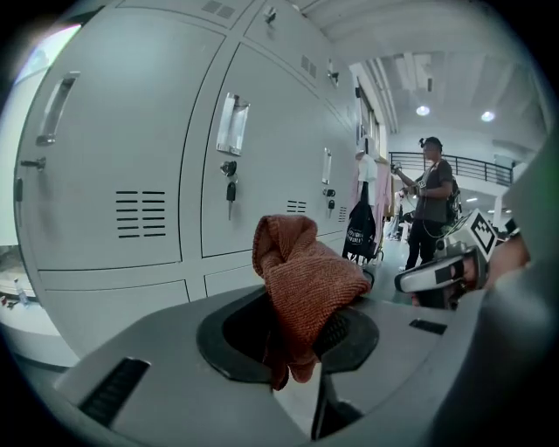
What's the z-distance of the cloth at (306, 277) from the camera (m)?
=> 0.073
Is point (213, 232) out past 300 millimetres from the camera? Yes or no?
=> No.
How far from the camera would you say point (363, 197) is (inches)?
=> 42.5
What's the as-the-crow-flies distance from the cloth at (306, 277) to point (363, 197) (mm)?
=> 1275
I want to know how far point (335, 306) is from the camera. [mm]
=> 62
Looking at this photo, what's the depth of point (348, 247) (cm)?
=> 108.5
